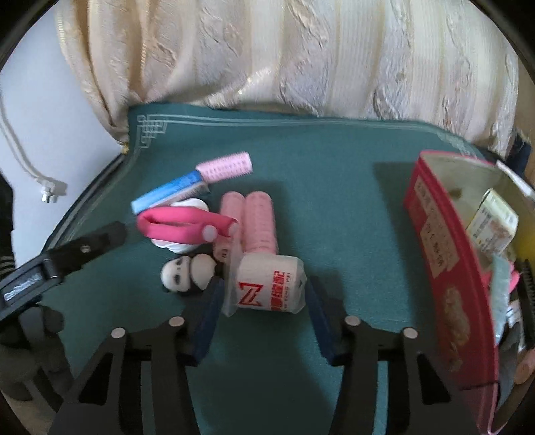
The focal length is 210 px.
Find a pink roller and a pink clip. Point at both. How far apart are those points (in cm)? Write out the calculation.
Pink roller: at (234, 165), depth ≈ 24.7 cm
Pink clip: at (188, 225), depth ≈ 15.3 cm
Gap across the image ≈ 8.0 cm
Depth gap = 24.7 - 15.3 = 9.4 cm
Straight-line distance = √(gap across the image² + depth gap²) = √(8.0² + 9.4²) = 12.3 cm
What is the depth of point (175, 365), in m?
0.051
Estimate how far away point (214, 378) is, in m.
0.114
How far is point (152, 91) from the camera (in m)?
0.331
